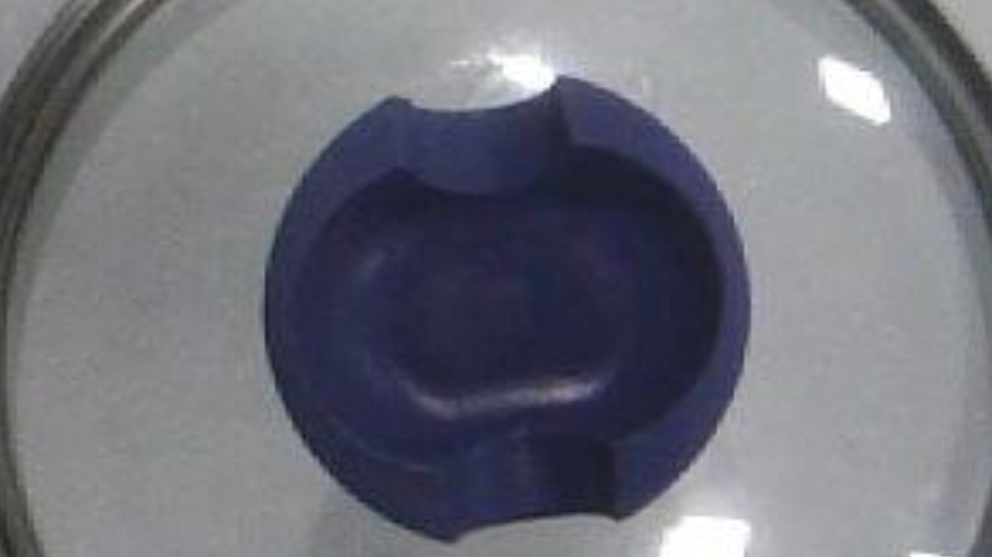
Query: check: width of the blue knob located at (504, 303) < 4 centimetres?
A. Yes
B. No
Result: B. No
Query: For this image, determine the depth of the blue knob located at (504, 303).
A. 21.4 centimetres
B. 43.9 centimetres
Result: A. 21.4 centimetres
